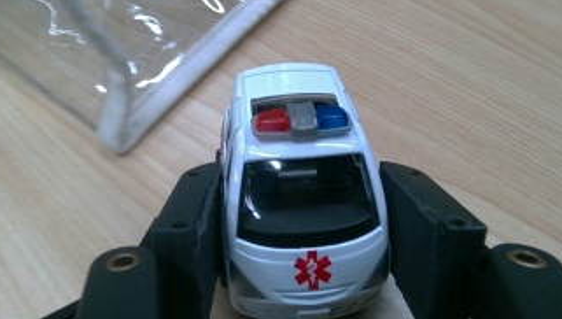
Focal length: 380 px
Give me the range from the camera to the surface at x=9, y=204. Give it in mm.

Around 114 millimeters

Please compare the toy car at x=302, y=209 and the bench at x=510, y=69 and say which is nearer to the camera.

The toy car

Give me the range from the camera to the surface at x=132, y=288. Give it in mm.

Around 58 millimeters

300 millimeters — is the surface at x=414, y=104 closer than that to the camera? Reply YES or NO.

YES

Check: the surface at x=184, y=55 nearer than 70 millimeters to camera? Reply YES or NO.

NO

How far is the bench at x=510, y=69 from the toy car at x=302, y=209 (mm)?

Around 136 millimeters

